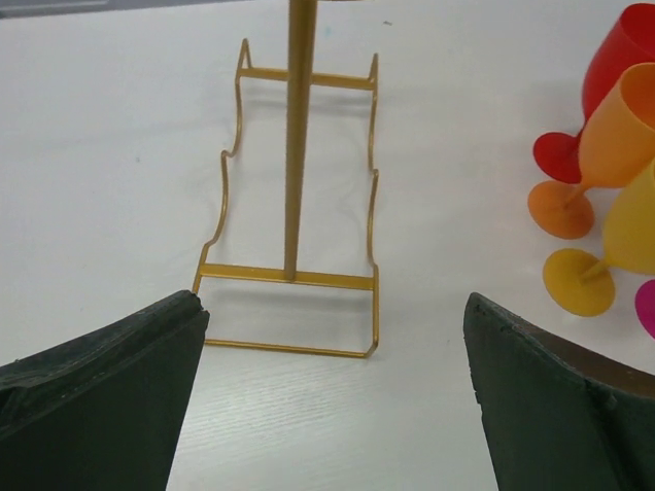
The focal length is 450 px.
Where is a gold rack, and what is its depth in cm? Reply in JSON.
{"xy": [299, 76], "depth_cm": 18.2}
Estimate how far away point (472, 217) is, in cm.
47.9
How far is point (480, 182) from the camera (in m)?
0.501
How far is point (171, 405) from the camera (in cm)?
12.3
